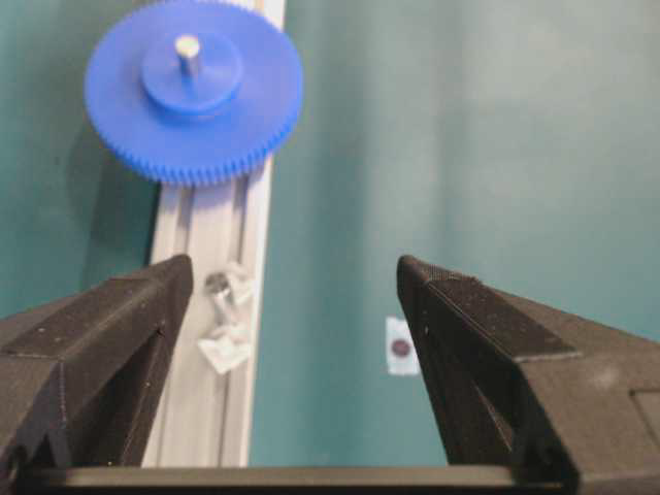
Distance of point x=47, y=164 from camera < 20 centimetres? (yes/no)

no

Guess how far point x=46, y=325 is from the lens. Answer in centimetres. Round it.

11 centimetres

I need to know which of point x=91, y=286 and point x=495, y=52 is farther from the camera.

point x=495, y=52

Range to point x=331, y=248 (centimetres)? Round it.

39 centimetres

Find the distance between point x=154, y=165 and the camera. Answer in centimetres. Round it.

35 centimetres

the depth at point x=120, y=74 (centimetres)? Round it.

36 centimetres

